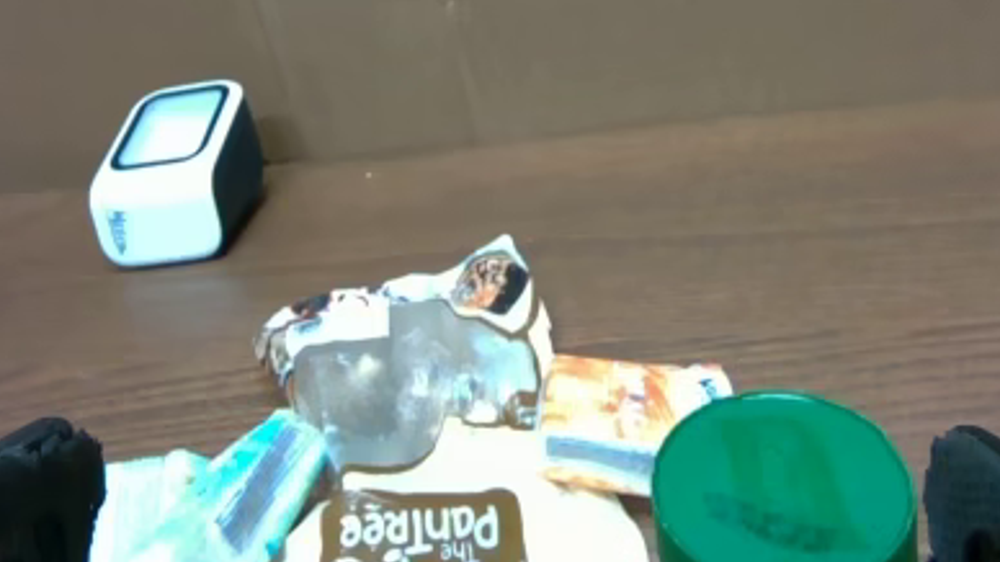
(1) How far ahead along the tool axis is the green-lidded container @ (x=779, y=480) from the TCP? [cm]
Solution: 8.9 centimeters
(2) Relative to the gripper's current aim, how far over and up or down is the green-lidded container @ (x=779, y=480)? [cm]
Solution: 6.4 centimeters right / 9.3 centimeters down
